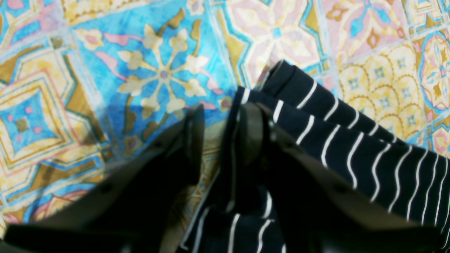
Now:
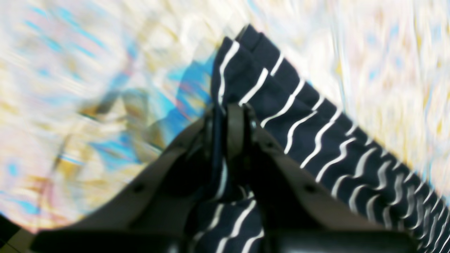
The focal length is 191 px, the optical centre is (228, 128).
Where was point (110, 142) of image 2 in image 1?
[11, 112]
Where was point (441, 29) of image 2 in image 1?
out of view
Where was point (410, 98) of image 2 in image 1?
[398, 48]
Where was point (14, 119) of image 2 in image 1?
out of view
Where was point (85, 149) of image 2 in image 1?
out of view
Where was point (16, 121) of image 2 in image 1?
out of view
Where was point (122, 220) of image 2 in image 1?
on the gripper
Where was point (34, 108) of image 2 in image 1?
out of view
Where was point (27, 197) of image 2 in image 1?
out of view
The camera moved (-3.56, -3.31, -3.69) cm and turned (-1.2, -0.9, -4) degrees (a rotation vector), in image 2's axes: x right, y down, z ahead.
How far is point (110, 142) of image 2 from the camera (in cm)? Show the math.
In image 1: (11, 112)
Lens distortion: too large to triangulate
Estimated depth ≈ 15.2 cm
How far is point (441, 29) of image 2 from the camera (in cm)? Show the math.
In image 1: out of view, so can't triangulate
Estimated depth ≈ 20.0 cm
